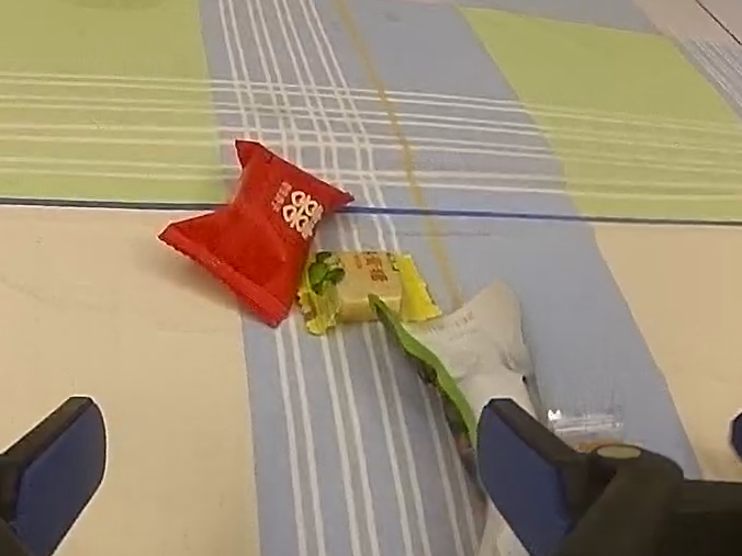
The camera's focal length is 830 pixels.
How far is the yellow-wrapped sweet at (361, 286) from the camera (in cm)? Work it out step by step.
Physical size ≈ 4.3 cm
Edges: (298, 295), (421, 279)
Apparent size = √((421 - 298)² + (295 - 279)²) = 124 px
Distance from the camera = focal length × physical size / apparent size = 830 × 4.3 / 124 = 28.8 cm
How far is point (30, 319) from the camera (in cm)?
24.5
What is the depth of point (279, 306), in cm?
26.1
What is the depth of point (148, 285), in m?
0.263
